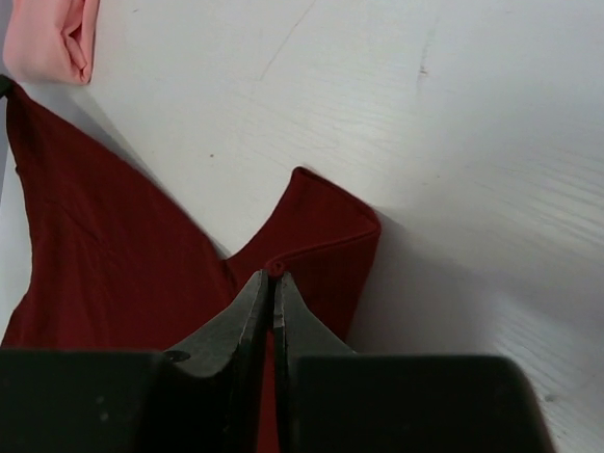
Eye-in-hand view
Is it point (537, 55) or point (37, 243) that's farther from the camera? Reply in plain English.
That would be point (37, 243).
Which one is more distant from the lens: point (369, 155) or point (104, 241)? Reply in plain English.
That's point (104, 241).
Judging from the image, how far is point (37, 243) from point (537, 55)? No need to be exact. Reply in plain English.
My estimate is 0.56 metres.
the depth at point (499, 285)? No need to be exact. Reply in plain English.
Approximately 0.19 metres.
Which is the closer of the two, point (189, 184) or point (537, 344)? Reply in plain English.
Point (537, 344).
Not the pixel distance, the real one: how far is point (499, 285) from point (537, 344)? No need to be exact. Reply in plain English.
Estimated: 0.03 metres.
